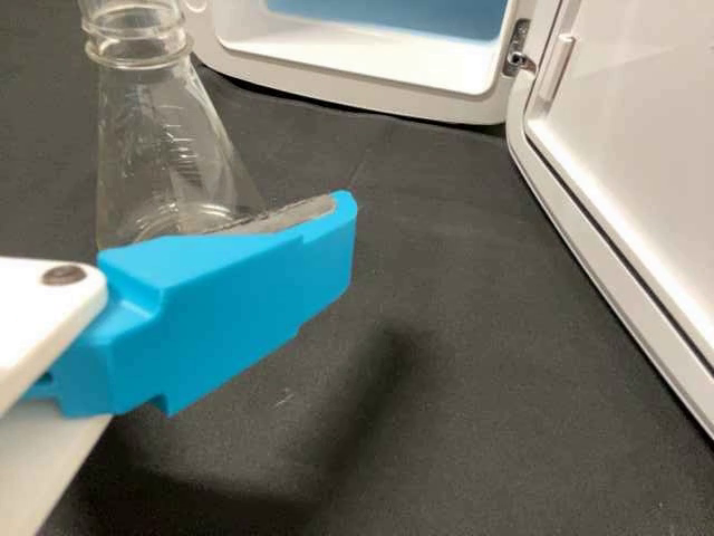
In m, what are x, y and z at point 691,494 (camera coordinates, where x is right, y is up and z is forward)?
(0.123, -0.082, 0.178)

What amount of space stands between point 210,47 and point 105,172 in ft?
0.652

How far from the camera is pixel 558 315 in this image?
236 mm

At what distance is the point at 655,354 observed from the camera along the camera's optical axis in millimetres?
203

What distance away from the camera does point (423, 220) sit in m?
0.284

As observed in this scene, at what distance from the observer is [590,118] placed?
247 mm

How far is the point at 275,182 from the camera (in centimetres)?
30.5

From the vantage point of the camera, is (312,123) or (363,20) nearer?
(312,123)

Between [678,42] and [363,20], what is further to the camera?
[363,20]

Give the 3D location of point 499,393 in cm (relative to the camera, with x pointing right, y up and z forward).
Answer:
(6.1, -5.2, 20.4)

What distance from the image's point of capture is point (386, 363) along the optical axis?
21.3 cm

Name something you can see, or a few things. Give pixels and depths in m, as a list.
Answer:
- open door (636, 169): 0.215 m

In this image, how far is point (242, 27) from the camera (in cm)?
39.4

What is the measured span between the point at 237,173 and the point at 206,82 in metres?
0.176

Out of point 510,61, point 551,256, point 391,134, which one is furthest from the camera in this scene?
point 391,134

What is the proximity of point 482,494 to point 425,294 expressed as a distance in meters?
0.097

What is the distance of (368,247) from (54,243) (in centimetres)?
16.5

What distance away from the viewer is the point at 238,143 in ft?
1.100
